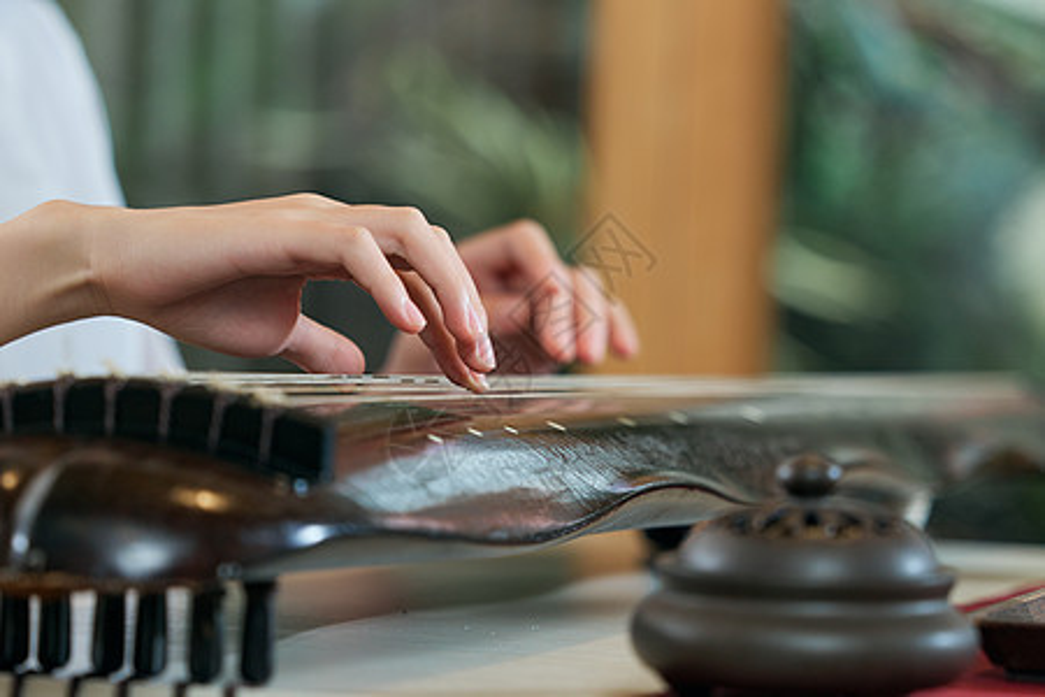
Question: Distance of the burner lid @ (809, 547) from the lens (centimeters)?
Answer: about 66.7 centimeters

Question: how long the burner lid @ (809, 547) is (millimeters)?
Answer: about 78 millimeters

